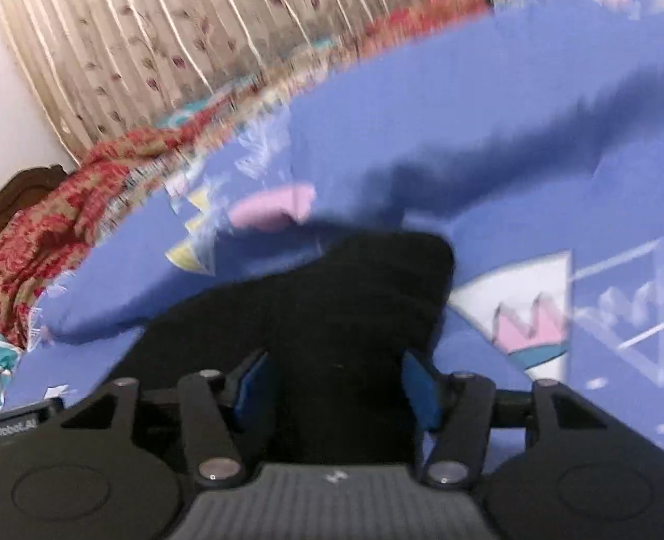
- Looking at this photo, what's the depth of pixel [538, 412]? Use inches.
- Looks like 2.8 inches.
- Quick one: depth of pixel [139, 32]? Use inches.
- The depth is 39.6 inches.
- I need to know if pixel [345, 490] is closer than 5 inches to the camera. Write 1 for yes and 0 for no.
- 1
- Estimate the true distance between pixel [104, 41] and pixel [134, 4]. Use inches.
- I'd say 7.4 inches.
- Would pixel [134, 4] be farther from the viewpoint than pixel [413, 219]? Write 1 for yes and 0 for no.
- 1
